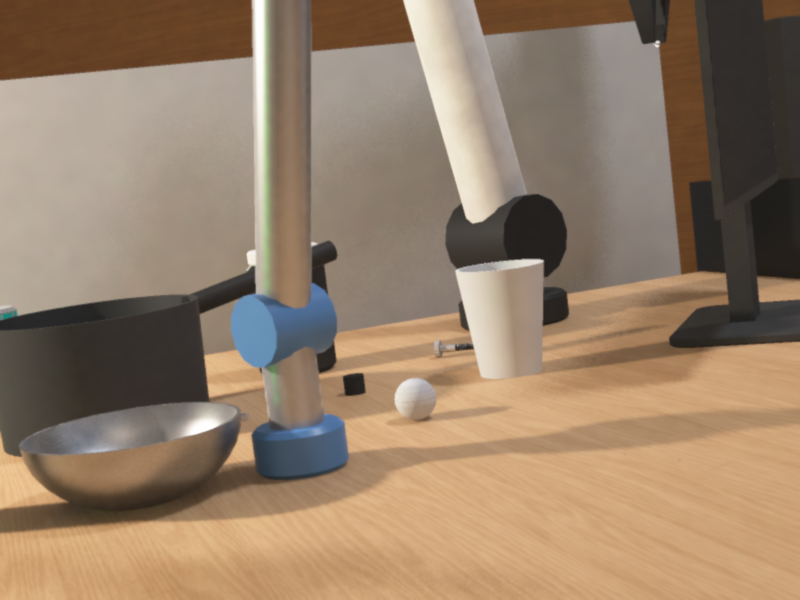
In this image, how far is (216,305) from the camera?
1.279 metres

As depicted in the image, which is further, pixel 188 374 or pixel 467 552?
pixel 188 374

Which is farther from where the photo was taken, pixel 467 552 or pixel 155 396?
pixel 155 396

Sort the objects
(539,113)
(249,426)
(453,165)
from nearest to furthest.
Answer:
(249,426) → (453,165) → (539,113)

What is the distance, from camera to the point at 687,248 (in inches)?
155.23

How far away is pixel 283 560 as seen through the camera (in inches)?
29.96

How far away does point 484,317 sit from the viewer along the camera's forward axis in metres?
1.243

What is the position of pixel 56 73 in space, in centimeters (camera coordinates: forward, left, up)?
(472.6, 125.1, 82.5)

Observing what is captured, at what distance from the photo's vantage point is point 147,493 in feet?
2.940

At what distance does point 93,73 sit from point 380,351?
0.544m

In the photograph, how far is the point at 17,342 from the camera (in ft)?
3.714

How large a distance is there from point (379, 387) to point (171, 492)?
40.7 centimetres

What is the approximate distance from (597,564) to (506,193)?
913 millimetres

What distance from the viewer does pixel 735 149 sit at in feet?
3.995

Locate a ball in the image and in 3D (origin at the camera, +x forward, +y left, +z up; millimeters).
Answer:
[415,399], at (1092, -13, -84)

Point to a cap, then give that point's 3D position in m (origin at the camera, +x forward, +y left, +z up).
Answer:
(354,384), at (1.258, 0.044, -0.082)

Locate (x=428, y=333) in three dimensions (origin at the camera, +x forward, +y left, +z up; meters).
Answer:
(1.620, -0.036, -0.042)

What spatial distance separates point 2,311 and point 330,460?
2.026 feet

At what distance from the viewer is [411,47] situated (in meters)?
1.834
